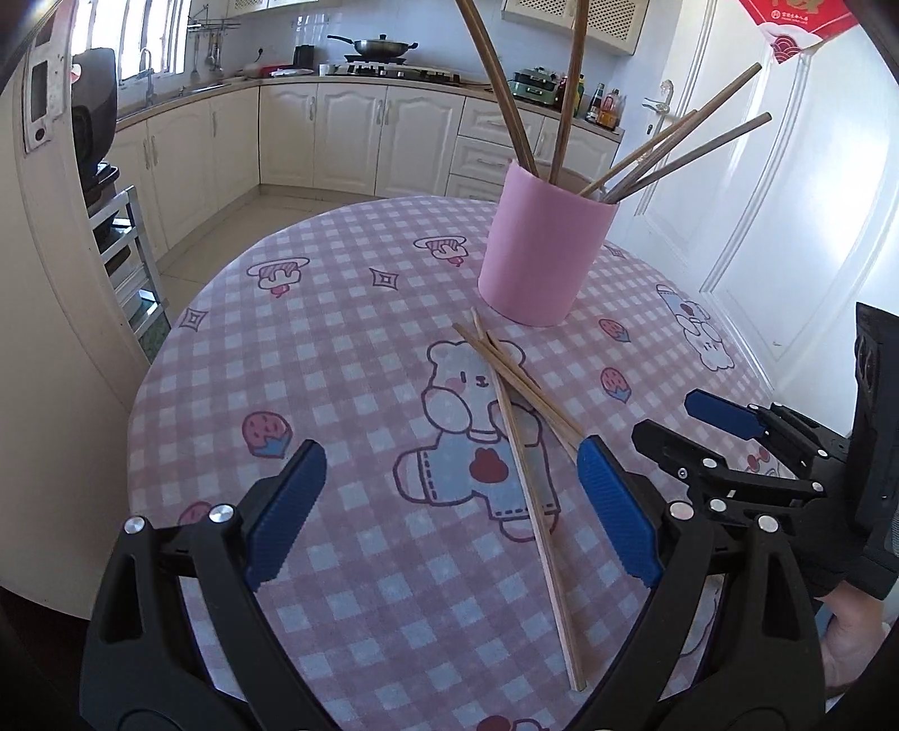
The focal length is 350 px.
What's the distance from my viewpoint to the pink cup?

0.207m

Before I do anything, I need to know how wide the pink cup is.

0.076m

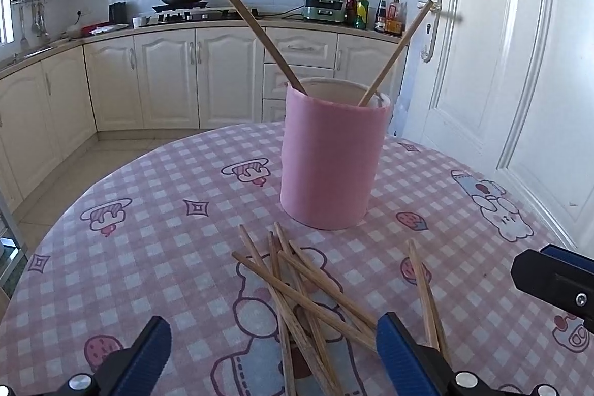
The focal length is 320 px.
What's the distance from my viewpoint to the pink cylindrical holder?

0.207m

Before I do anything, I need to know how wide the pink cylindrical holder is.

0.075m

